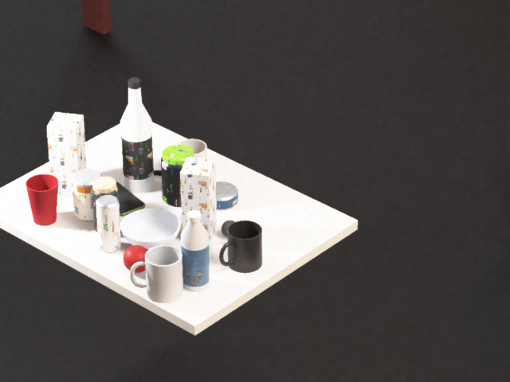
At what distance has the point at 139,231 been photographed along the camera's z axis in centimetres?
476.1

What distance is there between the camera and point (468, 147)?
253.11 inches

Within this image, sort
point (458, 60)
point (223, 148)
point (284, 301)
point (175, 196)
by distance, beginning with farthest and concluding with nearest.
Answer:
point (458, 60), point (223, 148), point (284, 301), point (175, 196)

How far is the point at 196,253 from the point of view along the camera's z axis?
450.4 cm

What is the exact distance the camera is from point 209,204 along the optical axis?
466.8 cm

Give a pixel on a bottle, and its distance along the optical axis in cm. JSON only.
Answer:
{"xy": [195, 254], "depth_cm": 450.5}

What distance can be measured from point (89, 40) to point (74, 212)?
2.319m

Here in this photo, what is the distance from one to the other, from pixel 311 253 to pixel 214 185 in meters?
0.282

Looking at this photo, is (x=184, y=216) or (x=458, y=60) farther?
(x=458, y=60)

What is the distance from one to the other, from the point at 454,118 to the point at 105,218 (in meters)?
2.209

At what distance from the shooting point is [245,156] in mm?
6393

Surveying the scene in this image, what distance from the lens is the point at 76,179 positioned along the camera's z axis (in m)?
4.767

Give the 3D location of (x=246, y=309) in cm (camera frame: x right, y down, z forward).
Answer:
(-2.4, 34.0, 569.5)

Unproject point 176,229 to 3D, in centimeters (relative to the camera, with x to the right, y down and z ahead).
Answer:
(-18.7, 9.2, 473.4)

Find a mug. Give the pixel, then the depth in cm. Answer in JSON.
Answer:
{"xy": [243, 247], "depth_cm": 458.5}

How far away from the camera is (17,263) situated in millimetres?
5894

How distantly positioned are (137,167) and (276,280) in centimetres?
49.1

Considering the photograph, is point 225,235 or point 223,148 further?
point 223,148

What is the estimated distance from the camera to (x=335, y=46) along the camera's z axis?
275.83 inches
